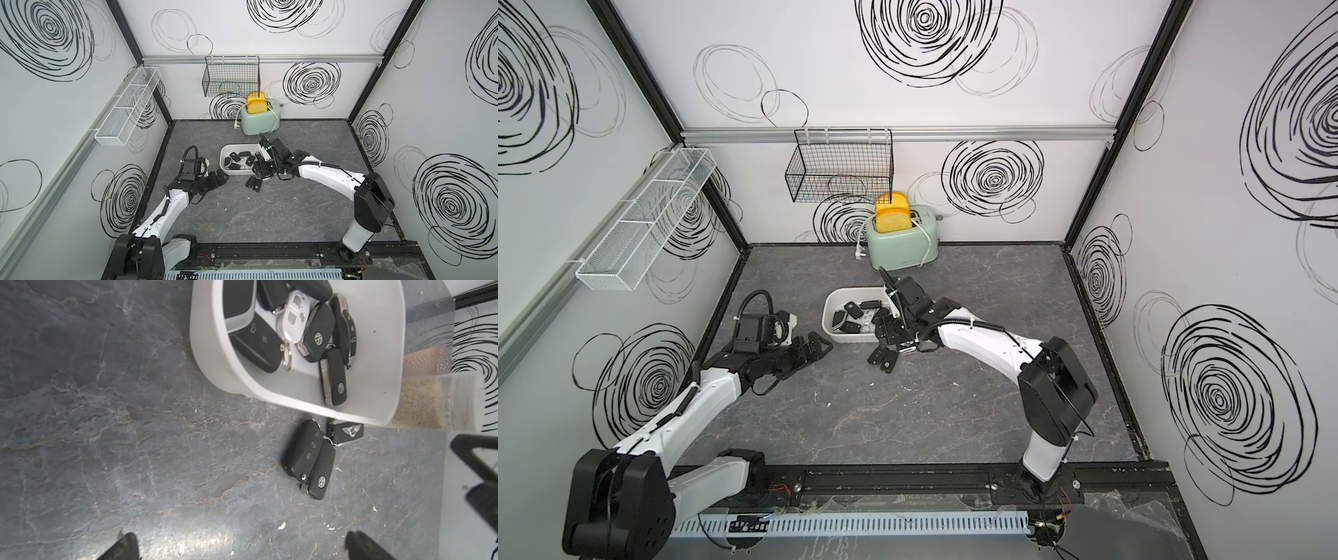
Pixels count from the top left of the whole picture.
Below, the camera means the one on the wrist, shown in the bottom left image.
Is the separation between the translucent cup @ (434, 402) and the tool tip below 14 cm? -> no
